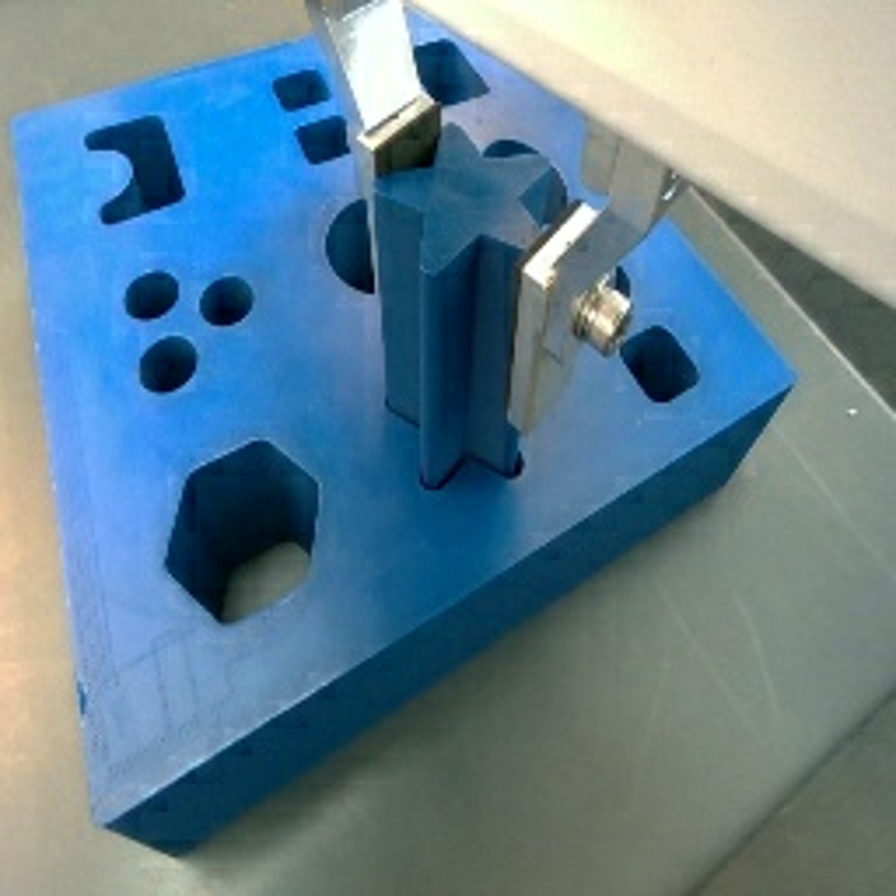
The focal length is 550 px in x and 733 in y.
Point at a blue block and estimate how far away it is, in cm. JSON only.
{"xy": [215, 390], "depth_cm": 17.4}
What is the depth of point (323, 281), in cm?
19.7
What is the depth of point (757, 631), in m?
0.20
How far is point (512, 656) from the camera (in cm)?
19.1
